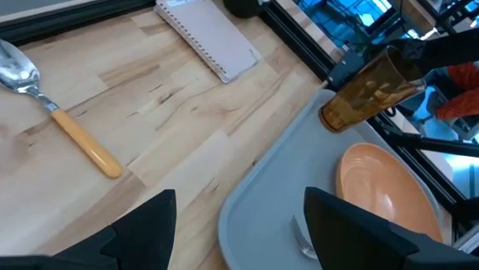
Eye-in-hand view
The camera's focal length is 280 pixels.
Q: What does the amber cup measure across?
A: around 7.8 cm
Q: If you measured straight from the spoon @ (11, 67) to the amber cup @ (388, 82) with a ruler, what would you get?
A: around 52.5 cm
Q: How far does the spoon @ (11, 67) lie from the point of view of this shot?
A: around 29.7 cm
